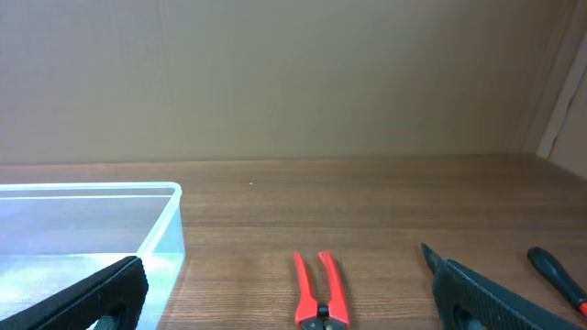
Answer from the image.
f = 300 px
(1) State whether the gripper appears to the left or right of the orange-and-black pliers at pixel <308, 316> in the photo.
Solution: Left.
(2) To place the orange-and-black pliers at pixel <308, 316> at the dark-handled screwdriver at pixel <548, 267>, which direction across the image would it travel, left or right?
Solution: Right.
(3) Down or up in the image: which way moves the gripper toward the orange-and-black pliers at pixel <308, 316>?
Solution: Down.
